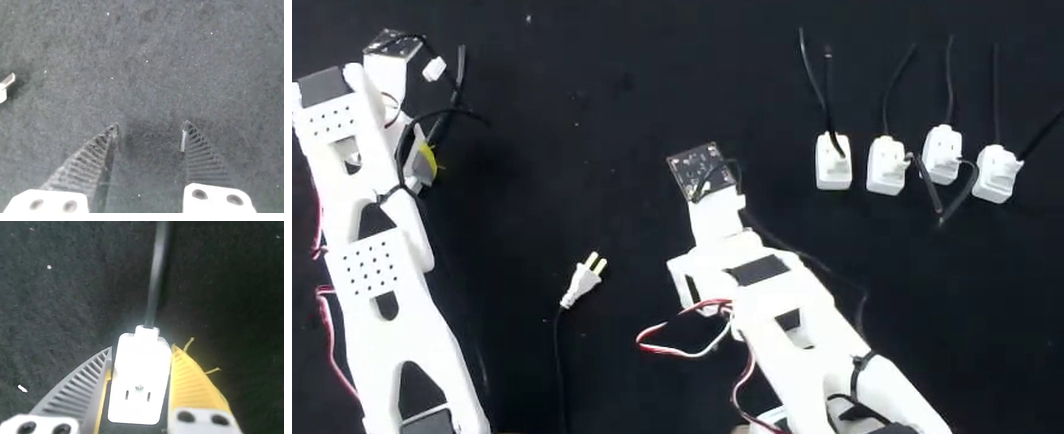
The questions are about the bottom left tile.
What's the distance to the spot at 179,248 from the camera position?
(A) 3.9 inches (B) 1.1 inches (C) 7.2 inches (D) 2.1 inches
A
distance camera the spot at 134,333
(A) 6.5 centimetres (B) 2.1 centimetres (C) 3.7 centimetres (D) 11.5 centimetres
D
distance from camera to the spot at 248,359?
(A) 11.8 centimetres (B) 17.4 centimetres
A
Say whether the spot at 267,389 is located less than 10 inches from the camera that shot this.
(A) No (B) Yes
B
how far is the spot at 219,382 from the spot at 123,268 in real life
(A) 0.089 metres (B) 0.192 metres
A
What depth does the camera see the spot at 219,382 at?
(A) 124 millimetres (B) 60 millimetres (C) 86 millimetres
A
